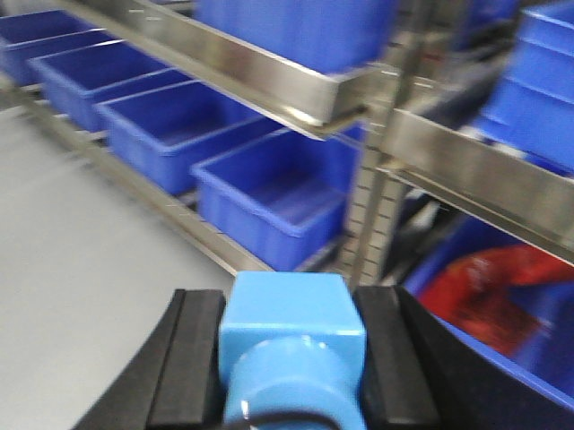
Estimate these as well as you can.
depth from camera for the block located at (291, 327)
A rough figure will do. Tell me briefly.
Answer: 10 centimeters, roughly.
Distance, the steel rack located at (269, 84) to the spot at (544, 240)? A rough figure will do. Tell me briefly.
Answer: roughly 49 centimeters
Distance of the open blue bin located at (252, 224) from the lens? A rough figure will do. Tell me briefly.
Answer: About 106 centimeters.
